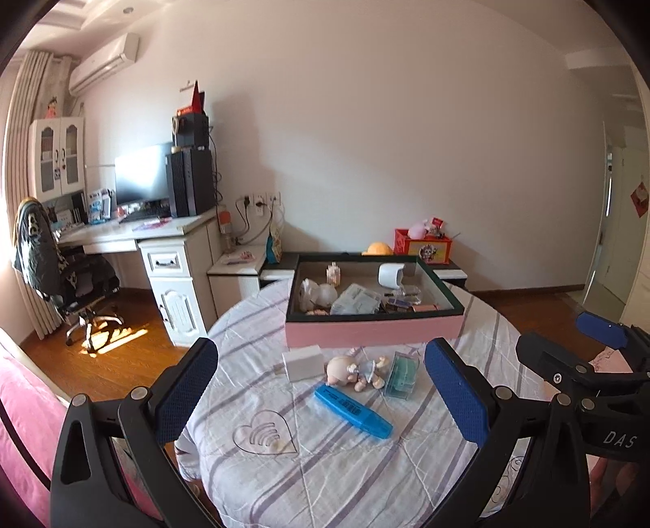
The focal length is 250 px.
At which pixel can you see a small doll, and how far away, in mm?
(352, 370), 277 mm

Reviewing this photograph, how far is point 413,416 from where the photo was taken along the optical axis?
0.790ft

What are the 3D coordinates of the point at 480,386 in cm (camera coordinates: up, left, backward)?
(-4.2, -5.6, -6.7)

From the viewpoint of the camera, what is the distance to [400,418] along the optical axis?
0.24m

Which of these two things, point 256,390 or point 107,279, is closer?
point 256,390

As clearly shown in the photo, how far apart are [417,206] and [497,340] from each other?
1.34 m

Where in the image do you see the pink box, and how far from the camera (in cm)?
(374, 333), 35.8 cm

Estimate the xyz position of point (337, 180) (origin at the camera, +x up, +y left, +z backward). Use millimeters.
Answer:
(530, -114, -1473)

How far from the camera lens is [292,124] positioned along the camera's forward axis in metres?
1.34

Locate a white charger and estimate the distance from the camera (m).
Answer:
(303, 364), 0.300 m

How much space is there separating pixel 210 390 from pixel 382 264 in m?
0.41

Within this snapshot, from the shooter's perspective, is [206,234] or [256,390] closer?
[256,390]

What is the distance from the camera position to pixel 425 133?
134.5 cm

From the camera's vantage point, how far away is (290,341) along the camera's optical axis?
36.3 centimetres

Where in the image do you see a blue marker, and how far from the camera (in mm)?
[352, 411], 243 mm

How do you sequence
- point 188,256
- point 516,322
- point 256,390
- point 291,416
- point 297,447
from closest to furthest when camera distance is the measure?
1. point 297,447
2. point 291,416
3. point 256,390
4. point 188,256
5. point 516,322

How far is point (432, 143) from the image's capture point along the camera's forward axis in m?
1.37

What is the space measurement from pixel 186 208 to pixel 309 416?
1.28 meters

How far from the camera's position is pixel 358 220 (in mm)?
1566

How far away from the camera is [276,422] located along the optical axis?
241 mm

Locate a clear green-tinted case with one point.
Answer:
[402,376]

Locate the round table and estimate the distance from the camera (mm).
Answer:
(325, 467), 188 mm

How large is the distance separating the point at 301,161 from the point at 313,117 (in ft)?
0.96
